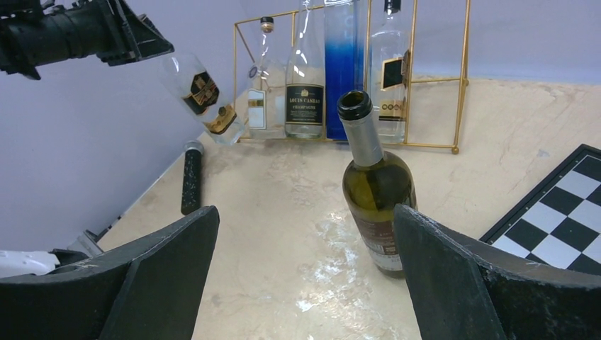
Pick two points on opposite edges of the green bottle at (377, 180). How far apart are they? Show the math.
Real size ≈ 7.2 cm
Opposite edges: (343, 195), (408, 168)
Size in pixels = √((408 − 343)² + (195 − 168)²) = 70 px
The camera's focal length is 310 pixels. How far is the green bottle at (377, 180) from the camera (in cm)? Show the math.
Depth = focal length × real size / size in pixels = 310 × 7.2 / 70 = 31.9 cm
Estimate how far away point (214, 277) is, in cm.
54.5
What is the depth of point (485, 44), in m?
0.62
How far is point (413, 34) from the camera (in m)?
0.54
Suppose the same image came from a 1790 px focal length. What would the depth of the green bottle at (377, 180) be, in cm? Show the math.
Depth = focal length × real size / size in pixels = 1790 × 7.2 / 70 = 184.1 cm
